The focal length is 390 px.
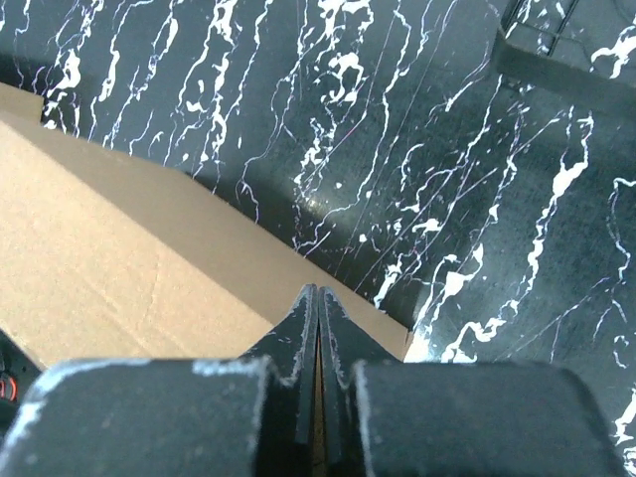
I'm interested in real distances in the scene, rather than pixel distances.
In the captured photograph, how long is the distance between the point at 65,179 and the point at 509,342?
0.304 meters

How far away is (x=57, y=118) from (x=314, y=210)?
1.028ft

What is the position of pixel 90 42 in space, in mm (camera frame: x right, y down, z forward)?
(-242, -210, 403)

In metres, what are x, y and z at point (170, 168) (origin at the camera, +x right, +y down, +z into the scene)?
(-0.146, -0.072, 0.374)

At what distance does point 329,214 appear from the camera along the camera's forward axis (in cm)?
33.1

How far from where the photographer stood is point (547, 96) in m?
0.280

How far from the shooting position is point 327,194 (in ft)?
1.086

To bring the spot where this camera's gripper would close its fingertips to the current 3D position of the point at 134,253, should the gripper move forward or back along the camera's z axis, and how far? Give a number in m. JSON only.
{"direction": "forward", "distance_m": 0.026}

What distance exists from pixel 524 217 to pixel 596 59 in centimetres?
11.9

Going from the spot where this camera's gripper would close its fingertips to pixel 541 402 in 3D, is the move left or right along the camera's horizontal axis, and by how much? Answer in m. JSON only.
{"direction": "right", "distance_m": 0.020}

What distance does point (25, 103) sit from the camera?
0.406 m

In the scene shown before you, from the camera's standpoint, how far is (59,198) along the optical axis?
0.183m

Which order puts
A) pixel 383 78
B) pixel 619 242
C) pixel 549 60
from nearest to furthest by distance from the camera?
pixel 549 60, pixel 619 242, pixel 383 78

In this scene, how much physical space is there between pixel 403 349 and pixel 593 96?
0.674ft

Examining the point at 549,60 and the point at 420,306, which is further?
the point at 420,306

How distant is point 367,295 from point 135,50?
0.332 m

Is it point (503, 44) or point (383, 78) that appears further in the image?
point (383, 78)

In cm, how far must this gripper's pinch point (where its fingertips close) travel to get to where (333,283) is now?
16.4

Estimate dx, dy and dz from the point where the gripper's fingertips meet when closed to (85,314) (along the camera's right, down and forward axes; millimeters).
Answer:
(-103, 12, 21)

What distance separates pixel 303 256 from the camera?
13.34 inches

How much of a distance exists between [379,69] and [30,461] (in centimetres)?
33.4

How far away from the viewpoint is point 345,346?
0.087 m

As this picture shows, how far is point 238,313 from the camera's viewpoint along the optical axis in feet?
0.541

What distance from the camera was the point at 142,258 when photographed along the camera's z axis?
0.175 meters

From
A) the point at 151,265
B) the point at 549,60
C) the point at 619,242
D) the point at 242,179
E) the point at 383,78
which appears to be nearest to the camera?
the point at 151,265

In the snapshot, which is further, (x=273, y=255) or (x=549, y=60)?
(x=273, y=255)

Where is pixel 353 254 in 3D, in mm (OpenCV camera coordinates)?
(26, 10, 326)
